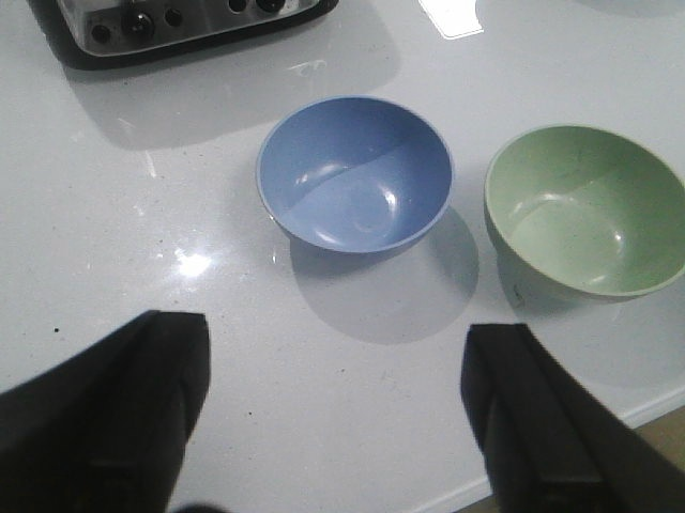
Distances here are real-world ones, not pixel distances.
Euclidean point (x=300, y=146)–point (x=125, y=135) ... 158 mm
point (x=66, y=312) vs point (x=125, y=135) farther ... Point (x=125, y=135)
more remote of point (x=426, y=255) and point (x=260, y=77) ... Point (x=260, y=77)
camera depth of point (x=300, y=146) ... 396 mm
